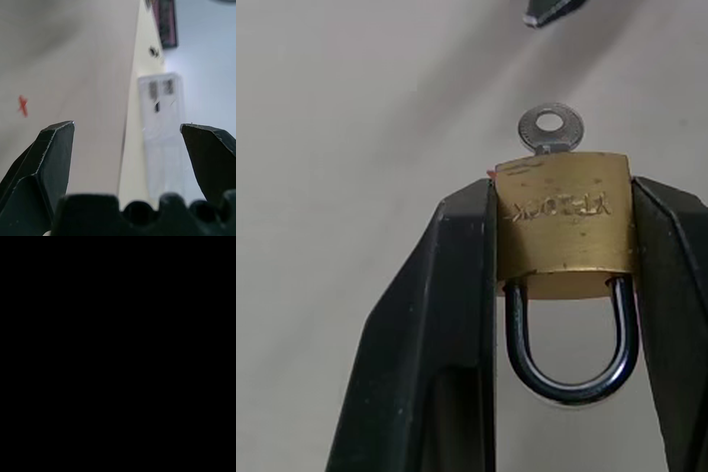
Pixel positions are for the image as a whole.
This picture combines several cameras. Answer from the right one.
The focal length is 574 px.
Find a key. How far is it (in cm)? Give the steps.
Position in the image: (548, 125)
Edge pixels: (519, 131), (582, 124)
Span in pixels = sqrt((582 - 519)**2 + (131 - 124)**2) = 63 px
Actual span ~ 1.3 cm
Distance from the camera = focal length * actual span / span in pixels = 574 * 1.3 / 63 = 11.8 cm
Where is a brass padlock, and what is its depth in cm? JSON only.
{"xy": [562, 219], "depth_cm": 9.2}
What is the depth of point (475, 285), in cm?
7.0
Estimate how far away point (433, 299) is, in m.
0.069
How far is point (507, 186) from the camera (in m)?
0.098
